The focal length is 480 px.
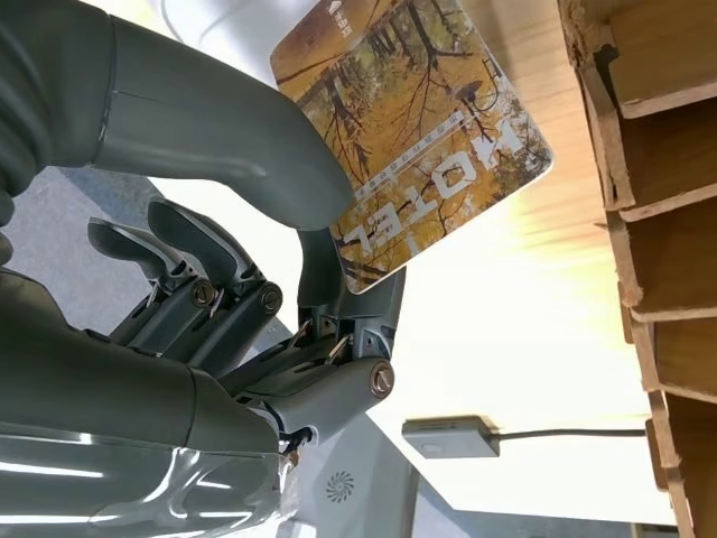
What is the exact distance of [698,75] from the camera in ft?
0.332

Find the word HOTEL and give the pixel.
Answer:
(453, 176)

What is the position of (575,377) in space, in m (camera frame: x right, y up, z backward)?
(0.147, -0.073, -0.329)

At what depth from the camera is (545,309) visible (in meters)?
0.287

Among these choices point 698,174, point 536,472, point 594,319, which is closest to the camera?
point 698,174

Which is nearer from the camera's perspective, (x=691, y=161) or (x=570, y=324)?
(x=691, y=161)

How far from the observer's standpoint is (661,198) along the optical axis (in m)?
0.109

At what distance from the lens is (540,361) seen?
1.065 ft

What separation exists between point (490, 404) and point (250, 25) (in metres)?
0.319

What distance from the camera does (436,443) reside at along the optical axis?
42.0 cm

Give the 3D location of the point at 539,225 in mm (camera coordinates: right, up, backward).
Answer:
(90, 21, -242)

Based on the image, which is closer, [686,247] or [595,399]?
[686,247]

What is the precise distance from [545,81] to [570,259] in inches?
3.96

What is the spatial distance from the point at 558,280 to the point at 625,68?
0.550 ft

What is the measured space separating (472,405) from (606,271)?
0.572ft

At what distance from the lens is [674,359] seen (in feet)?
0.439

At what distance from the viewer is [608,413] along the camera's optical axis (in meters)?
0.351

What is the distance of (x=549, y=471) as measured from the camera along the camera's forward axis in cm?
44.8
